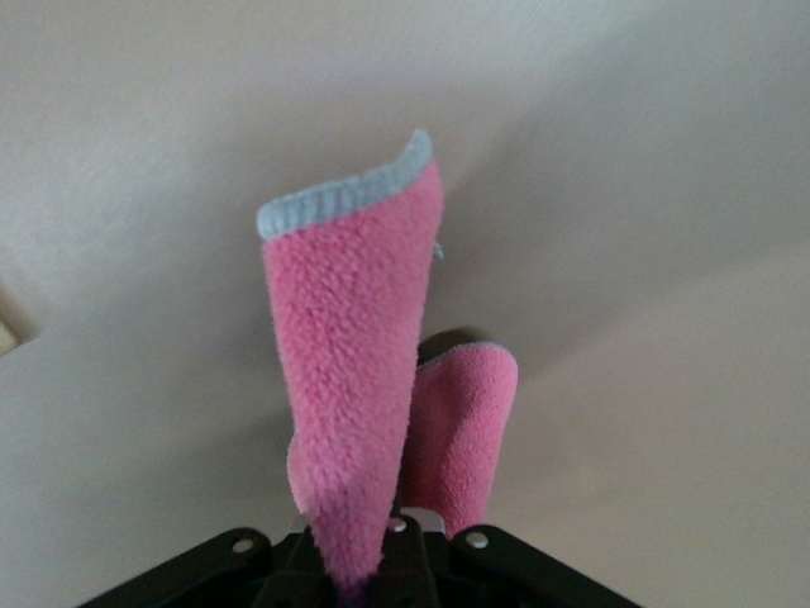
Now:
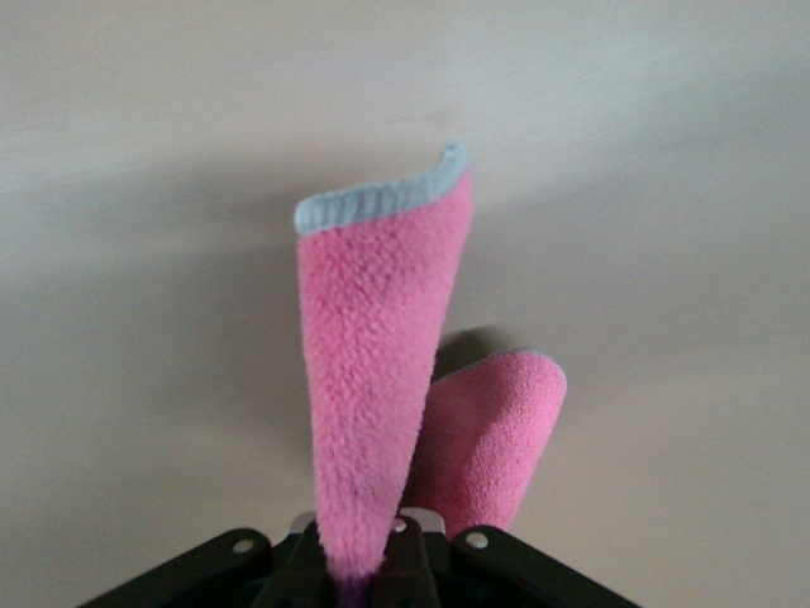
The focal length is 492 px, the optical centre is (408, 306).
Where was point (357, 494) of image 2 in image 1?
moved
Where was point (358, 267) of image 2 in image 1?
moved
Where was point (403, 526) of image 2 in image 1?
on the gripper
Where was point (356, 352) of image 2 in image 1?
moved
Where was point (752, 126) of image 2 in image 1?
out of view
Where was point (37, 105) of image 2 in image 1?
[116, 23]
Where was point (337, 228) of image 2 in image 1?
moved
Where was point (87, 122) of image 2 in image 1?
[168, 22]
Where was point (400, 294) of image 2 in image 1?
moved
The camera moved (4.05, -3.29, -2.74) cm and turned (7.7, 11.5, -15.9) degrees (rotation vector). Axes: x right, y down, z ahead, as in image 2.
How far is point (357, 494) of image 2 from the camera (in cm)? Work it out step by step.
Same point in image 1: it moved, so can't triangulate
Depth by eye ~ 10.3 cm
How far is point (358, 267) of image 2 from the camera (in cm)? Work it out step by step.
Same point in image 1: it moved, so can't triangulate
Depth by eye ~ 10.4 cm
